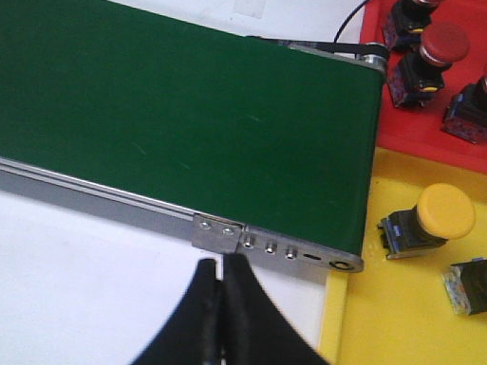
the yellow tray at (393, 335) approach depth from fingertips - 7.2 inches
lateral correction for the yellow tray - Right: 4.9 inches
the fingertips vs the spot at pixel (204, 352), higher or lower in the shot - Higher
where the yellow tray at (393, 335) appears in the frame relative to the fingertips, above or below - Below
